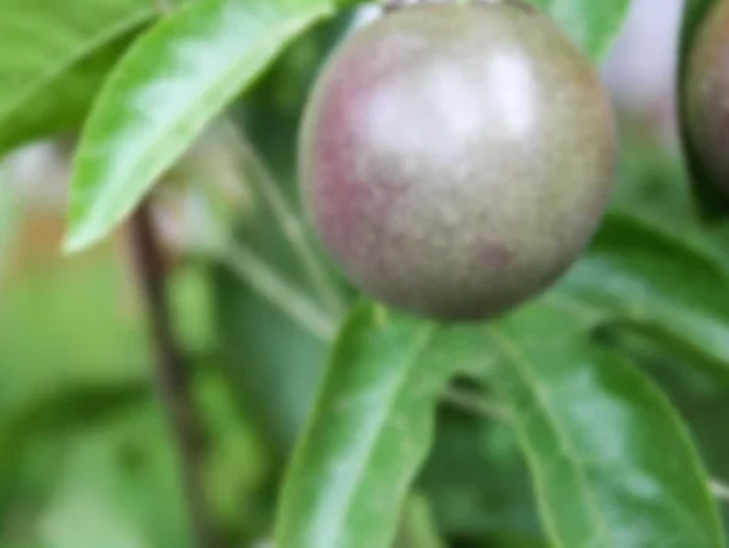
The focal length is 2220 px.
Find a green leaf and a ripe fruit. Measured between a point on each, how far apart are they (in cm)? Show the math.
Green leaf: pixel (174, 95), depth ≈ 35.1 cm
Ripe fruit: pixel (456, 156), depth ≈ 33.1 cm
Difference in the image plane ≈ 4.4 cm
Depth difference = 35.1 - 33.1 = 2.0 cm
Straight-line distance = sqrt(difference in the image plane^2 + depth difference^2) = sqrt(4.4^2 + 2.0^2) = 4.8 cm
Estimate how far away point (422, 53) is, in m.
0.335
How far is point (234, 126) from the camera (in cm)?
51.1
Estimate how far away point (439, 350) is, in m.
0.416
